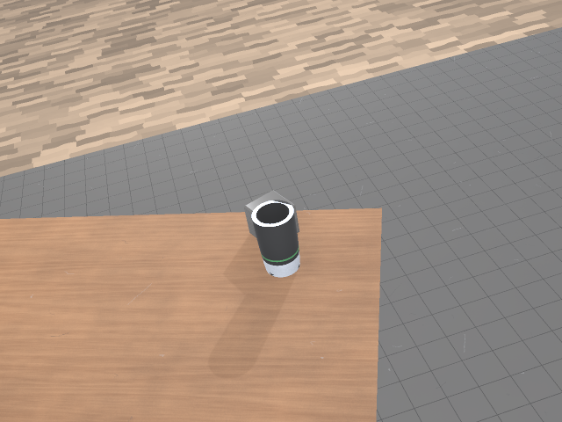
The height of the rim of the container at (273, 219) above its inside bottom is 4.3cm.
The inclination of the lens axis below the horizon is 37°.
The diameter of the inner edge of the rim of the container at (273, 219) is 2.5cm.
